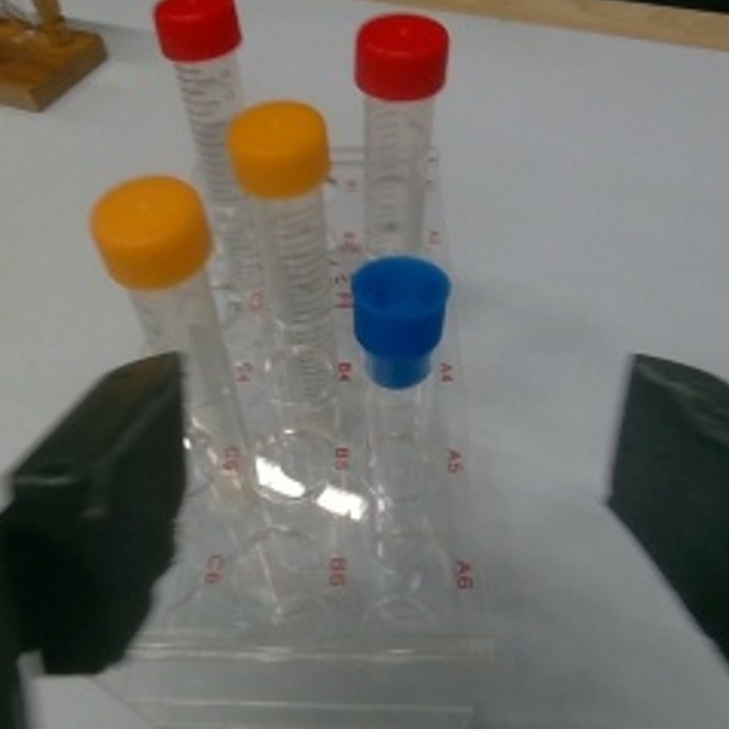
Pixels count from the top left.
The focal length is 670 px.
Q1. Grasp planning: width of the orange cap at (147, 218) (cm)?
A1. ~1.9 cm

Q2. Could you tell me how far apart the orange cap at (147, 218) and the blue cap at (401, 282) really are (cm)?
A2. ~4.7 cm

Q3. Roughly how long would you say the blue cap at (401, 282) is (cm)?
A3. ~2.3 cm

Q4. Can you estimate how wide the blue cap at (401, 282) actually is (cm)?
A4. ~1.4 cm

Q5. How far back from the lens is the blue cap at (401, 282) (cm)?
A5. ~11.0 cm

